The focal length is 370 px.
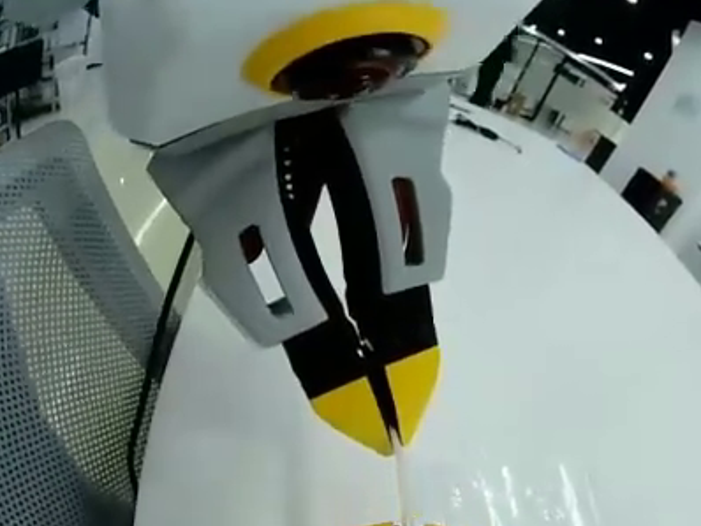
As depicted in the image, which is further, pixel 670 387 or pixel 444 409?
pixel 670 387

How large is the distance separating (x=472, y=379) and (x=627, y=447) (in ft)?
0.576

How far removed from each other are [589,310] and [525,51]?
6.533 meters

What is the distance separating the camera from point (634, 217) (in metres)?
0.987

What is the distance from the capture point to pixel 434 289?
0.338m

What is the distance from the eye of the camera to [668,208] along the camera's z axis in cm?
173.1

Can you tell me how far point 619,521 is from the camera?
17.5cm

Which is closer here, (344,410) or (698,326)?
(344,410)

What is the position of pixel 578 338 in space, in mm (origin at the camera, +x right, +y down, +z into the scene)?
(248, 75, 342)

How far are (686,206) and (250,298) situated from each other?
269.9 centimetres

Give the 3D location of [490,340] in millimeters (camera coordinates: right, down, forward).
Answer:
(123, 66, 302)

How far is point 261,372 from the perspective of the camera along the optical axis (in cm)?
22.6

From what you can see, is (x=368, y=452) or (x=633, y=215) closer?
(x=368, y=452)

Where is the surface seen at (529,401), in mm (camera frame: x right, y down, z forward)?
(143, 109, 256)

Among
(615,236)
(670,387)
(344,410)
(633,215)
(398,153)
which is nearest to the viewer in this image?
(398,153)

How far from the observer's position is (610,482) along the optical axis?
0.203 m

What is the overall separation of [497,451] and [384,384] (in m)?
0.155

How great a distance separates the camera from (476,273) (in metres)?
0.380

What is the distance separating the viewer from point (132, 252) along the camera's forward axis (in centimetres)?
23.6

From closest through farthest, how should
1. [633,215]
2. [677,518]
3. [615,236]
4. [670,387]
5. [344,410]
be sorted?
[344,410] < [677,518] < [670,387] < [615,236] < [633,215]

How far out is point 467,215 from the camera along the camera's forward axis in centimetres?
49.0

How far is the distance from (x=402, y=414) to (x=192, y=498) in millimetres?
127

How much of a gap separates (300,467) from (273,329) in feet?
0.392
